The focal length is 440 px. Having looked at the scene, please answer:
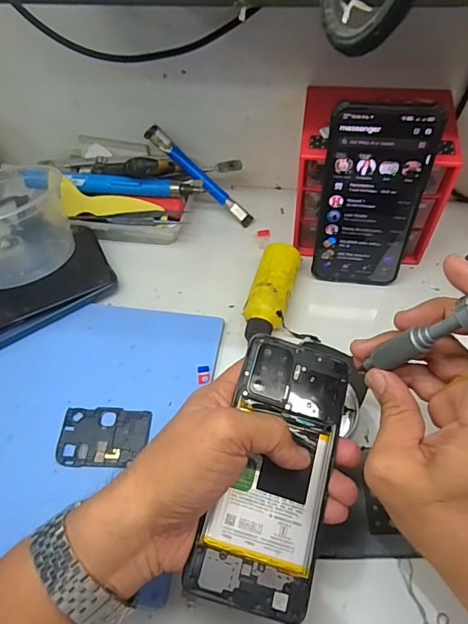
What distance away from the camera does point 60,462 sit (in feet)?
1.09

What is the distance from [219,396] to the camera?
278 millimetres

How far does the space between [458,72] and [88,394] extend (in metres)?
0.42

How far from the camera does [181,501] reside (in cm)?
22.6

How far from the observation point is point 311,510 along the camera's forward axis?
26.7 centimetres

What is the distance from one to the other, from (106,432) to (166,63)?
1.090 feet

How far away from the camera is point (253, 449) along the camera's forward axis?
0.802ft

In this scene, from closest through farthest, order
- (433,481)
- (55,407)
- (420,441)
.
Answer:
(433,481) → (420,441) → (55,407)

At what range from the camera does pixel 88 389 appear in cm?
36.5

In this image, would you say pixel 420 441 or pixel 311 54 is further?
pixel 311 54

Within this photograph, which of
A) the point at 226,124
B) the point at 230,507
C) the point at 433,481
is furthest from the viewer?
the point at 226,124

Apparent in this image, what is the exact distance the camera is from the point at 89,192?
45.2cm

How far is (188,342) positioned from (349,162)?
196mm

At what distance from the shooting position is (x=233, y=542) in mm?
252

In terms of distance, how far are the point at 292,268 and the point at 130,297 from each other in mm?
156

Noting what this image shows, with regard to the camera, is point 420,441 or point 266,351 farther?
point 266,351

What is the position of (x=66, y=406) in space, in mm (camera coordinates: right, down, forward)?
(-135, 76, 356)

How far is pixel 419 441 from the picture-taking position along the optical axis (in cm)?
23.0

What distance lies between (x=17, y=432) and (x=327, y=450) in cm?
24.1

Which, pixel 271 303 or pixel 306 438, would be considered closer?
pixel 306 438

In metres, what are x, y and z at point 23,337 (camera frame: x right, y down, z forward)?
(-0.187, 0.023, 0.392)

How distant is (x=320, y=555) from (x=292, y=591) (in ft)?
0.18

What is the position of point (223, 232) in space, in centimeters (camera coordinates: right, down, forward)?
(-1.1, -8.5, 47.3)
